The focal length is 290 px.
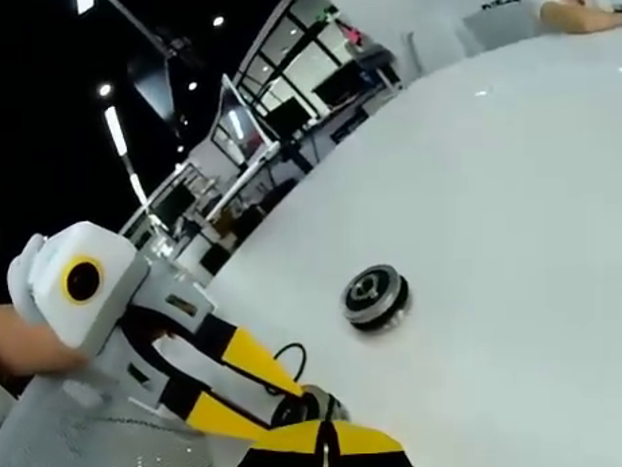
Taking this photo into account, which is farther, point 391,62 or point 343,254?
point 391,62

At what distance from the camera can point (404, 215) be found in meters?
0.23

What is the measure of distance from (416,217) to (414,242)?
1.26 inches

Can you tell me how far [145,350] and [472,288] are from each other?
7.26 inches

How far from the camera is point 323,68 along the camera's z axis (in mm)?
2960

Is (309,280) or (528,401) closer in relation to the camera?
(528,401)

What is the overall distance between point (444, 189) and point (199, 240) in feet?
11.06

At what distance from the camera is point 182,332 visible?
5.58 inches

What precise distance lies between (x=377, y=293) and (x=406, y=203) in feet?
0.41

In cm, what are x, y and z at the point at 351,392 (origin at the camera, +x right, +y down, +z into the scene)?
(2.1, 8.3, 13.2)

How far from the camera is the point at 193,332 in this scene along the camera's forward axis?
139 millimetres

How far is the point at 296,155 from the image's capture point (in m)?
0.77

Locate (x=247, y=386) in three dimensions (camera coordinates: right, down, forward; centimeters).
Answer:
(-5.2, 11.9, 19.9)

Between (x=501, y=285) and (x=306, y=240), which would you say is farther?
(x=306, y=240)

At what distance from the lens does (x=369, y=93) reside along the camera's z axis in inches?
74.50

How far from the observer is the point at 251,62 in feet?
11.12

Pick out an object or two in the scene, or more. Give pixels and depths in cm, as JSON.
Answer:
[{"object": "held wheel", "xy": [304, 406], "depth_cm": 12.2}]

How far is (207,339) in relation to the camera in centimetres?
13.9
